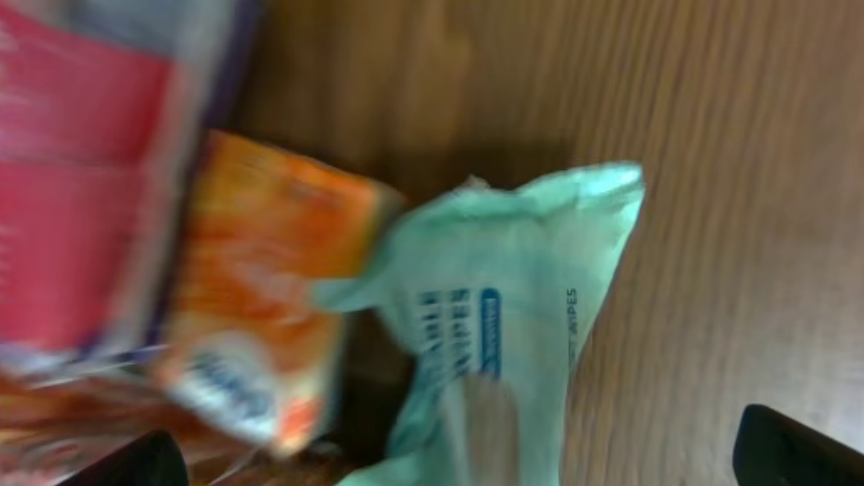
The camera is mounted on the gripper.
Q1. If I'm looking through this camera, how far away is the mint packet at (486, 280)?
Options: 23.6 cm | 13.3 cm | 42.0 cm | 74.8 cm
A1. 13.3 cm

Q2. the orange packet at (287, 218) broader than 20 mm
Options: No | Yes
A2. Yes

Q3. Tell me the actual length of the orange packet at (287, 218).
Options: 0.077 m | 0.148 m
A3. 0.077 m

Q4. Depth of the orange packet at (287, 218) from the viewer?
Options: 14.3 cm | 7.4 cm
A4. 14.3 cm

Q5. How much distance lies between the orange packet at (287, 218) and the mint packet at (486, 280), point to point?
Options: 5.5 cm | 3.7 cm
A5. 5.5 cm

